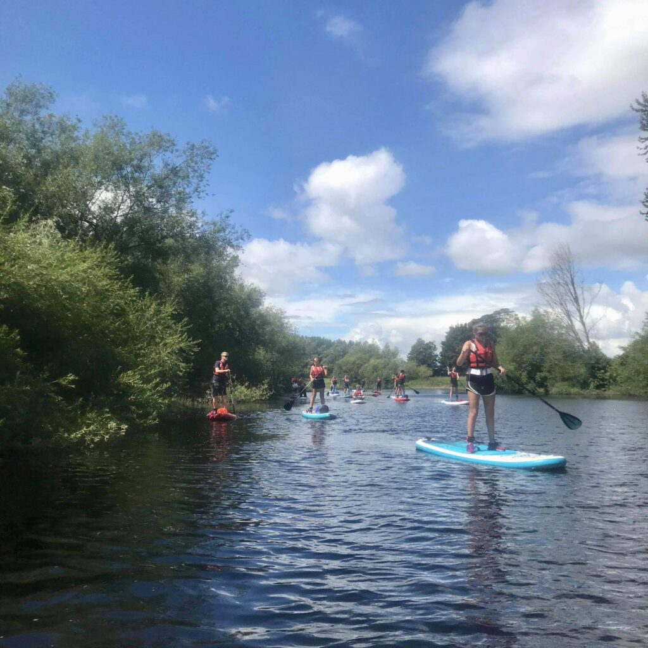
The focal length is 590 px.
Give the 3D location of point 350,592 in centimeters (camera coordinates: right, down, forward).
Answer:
(21, 214, 468)

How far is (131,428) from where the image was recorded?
16.5m

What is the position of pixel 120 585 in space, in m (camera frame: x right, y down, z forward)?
(-1.65, 2.11, 4.75)

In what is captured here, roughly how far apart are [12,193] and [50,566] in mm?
18151

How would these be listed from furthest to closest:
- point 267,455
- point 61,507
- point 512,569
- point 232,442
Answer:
point 232,442 > point 267,455 > point 61,507 > point 512,569

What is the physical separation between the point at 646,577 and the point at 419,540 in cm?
207

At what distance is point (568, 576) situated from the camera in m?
5.00

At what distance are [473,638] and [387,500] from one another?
4141 millimetres

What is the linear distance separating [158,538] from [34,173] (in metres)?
22.8

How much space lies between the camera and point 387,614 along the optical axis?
427cm

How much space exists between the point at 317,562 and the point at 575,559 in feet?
7.90

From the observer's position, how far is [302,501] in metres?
7.96

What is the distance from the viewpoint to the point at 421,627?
4.04 metres

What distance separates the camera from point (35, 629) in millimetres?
3885

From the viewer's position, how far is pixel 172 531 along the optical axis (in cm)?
641

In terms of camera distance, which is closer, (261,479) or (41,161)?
(261,479)

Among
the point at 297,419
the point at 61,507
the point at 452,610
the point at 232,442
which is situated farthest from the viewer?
the point at 297,419

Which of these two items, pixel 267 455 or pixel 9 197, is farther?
pixel 9 197

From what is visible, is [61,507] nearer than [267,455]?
Yes

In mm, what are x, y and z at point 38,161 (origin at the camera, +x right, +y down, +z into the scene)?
(-12254, -6989, 25156)

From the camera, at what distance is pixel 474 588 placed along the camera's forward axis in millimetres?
4727

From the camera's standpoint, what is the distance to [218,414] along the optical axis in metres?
20.9

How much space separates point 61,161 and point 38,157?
3.33ft
